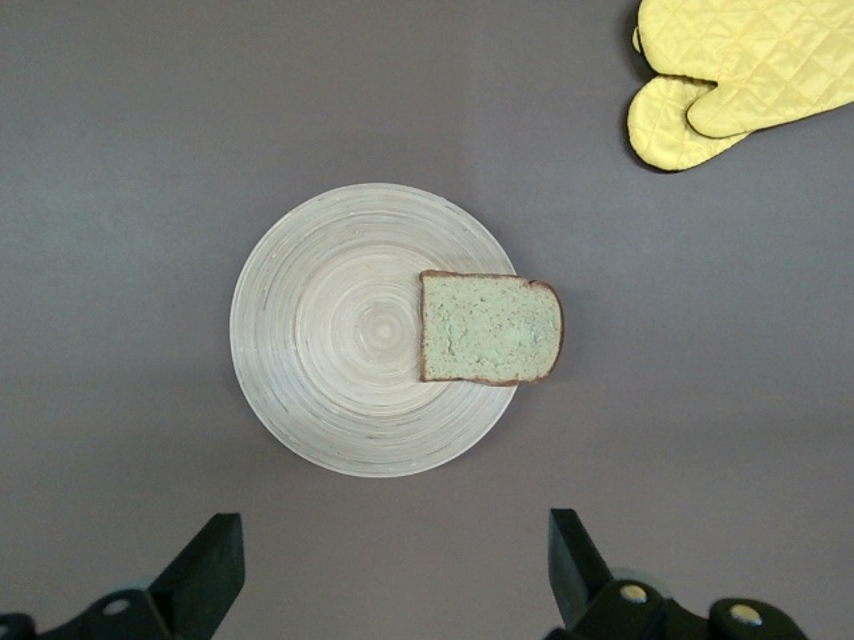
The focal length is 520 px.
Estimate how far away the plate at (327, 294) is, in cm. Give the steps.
True span ≈ 29.8 cm
Opposite edges: (372, 184), (372, 476)
Span in pixels = 476 - 184 = 292 px
Depth = focal length × true span / span in pixels = 520 × 29.8 / 292 = 53.1 cm
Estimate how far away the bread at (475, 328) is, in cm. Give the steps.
True span ≈ 14.0 cm
Opposite edges: (422, 325), (562, 333)
Span in pixels = √((562 - 422)² + (333 - 325)²) = 140 px
Depth = focal length × true span / span in pixels = 520 × 14.0 / 140 = 52.0 cm
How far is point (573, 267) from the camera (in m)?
0.555
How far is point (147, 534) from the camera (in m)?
0.573
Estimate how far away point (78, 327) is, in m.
0.554
